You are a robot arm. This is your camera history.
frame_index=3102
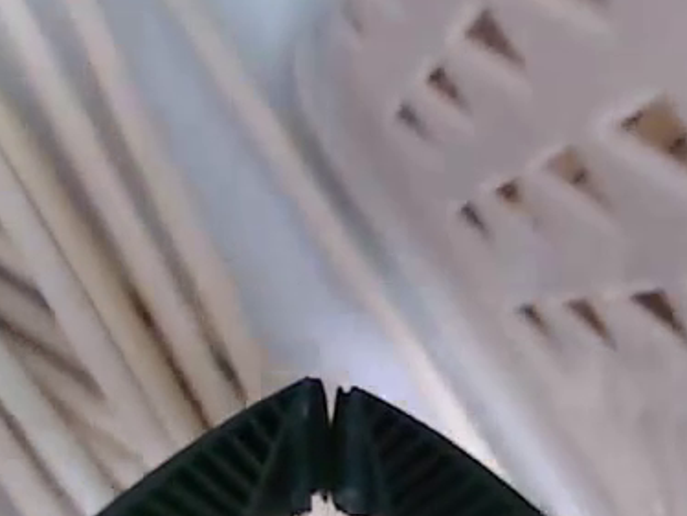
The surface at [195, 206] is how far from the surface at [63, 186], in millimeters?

22 mm.

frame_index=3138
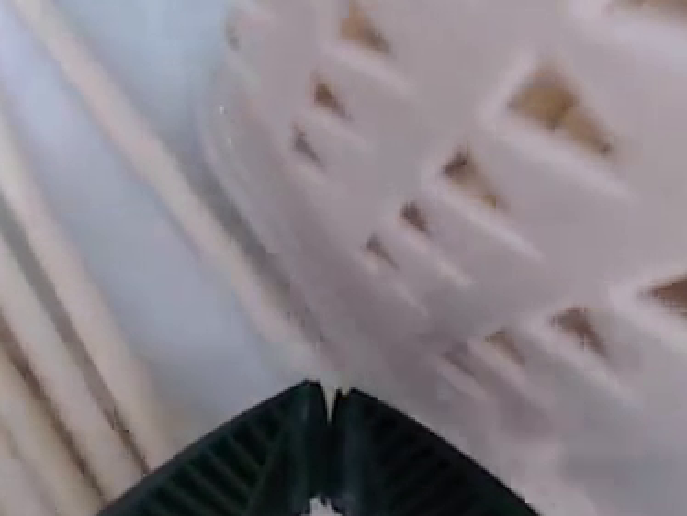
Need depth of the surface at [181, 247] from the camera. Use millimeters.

134 mm.

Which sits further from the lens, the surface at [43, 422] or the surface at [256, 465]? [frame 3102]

The surface at [43, 422].

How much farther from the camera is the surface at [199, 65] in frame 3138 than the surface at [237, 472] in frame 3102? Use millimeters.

31 mm.

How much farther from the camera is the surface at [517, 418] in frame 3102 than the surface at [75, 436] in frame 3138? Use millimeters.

23 mm.

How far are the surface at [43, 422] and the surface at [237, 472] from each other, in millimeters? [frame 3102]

50 mm.

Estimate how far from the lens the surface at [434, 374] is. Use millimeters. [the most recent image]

123 mm.

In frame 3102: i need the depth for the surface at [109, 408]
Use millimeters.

143 mm.

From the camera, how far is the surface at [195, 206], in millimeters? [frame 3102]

147 mm.

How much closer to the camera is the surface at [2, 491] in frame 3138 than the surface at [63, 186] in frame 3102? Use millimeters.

22 mm.

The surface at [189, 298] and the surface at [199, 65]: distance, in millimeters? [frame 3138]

39 mm.

